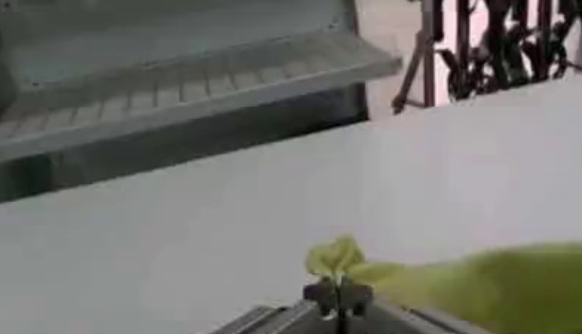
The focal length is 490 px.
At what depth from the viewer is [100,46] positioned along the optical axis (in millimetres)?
1266

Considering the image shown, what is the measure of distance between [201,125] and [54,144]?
1.474ft

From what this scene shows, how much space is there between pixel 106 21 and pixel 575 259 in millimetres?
1238

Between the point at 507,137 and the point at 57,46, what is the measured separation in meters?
1.120

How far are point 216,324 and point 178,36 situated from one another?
3.552ft

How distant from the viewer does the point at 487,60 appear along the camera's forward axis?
1180mm

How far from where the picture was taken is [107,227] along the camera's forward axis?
489 millimetres

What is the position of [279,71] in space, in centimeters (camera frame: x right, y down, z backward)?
(-2.5, -21.5, -111.6)

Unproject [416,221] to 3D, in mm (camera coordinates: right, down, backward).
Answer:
(108, 47, -418)

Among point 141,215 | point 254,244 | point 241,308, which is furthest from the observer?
point 141,215

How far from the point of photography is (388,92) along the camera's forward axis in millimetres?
1381

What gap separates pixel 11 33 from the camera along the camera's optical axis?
47.61 inches

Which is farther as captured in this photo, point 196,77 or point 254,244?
point 196,77

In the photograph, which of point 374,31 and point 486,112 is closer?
point 486,112

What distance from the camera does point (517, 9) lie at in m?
1.238

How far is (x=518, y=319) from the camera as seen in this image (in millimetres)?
252

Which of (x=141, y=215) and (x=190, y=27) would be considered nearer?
(x=141, y=215)

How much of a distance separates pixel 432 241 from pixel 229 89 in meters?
0.752

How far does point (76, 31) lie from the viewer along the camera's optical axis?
1.241 metres

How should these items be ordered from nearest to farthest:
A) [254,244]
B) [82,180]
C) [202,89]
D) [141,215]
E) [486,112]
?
[254,244], [141,215], [486,112], [202,89], [82,180]

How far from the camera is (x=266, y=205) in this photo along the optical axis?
48.0 centimetres

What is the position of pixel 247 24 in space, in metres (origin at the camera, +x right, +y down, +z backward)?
(-0.117, -0.383, -1.325)

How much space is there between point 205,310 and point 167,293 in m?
0.044
